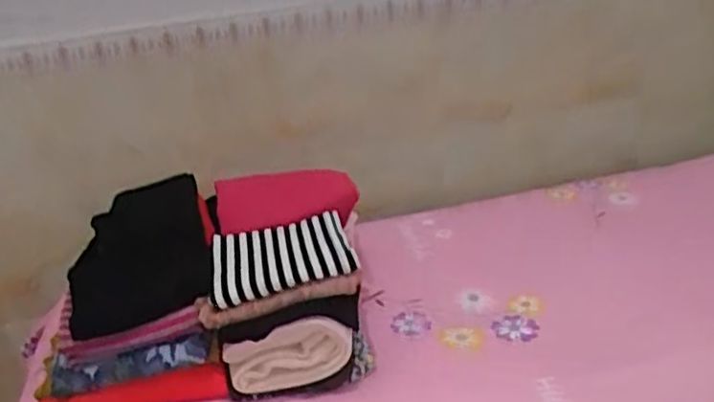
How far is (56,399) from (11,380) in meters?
0.790

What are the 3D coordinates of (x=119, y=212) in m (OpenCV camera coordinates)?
(-0.379, 0.019, 1.087)

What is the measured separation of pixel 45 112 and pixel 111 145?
148mm

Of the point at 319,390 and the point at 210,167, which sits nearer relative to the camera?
the point at 319,390

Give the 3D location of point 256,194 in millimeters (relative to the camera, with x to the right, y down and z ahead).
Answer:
(-157, -10, 1068)

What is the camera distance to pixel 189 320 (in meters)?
0.926

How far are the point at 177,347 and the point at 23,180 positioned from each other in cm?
74.3

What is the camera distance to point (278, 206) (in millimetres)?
1056

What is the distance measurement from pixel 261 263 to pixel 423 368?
0.281 m

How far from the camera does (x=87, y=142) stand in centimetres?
137.1

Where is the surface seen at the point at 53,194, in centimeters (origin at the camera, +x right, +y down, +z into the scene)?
(-65.3, -1.3, 146.4)

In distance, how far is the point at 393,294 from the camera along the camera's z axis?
3.587 feet

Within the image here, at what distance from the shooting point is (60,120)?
1.362 meters

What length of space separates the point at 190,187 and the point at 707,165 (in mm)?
921

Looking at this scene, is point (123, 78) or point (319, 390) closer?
point (319, 390)

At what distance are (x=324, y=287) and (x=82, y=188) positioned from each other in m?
0.759

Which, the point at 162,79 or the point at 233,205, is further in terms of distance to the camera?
the point at 162,79

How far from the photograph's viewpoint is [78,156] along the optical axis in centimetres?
139.6

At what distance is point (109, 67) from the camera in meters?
1.369

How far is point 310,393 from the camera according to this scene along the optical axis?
3.142 feet

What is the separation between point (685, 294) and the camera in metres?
1.287

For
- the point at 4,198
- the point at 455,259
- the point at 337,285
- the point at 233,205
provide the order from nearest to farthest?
the point at 337,285
the point at 233,205
the point at 455,259
the point at 4,198

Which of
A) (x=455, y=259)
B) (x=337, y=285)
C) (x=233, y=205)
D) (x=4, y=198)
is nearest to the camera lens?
(x=337, y=285)
